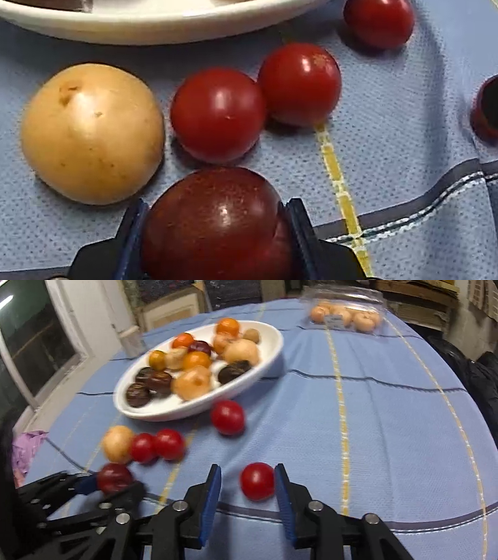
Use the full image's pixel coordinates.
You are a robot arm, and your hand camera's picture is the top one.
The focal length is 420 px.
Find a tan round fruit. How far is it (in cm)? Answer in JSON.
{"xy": [93, 134], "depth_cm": 11.2}
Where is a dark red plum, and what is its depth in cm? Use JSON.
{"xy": [219, 247], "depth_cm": 9.0}
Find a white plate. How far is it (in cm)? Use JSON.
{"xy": [175, 21], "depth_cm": 13.6}
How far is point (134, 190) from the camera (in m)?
0.12
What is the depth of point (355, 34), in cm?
17.8
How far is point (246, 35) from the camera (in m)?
0.19
